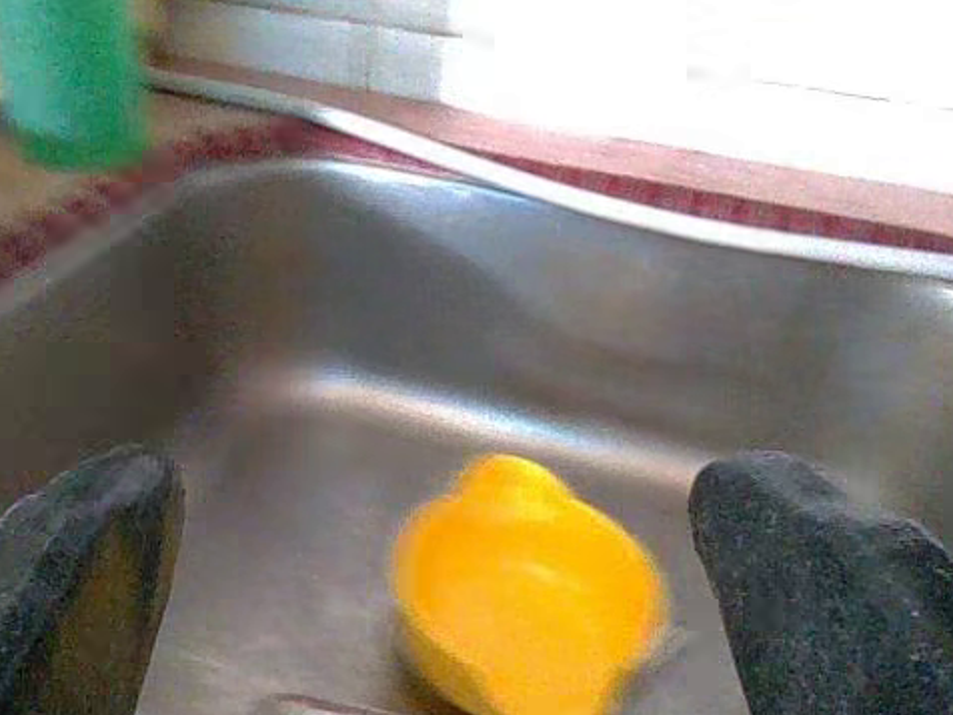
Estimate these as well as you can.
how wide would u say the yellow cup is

I'd put it at 0.106 meters.

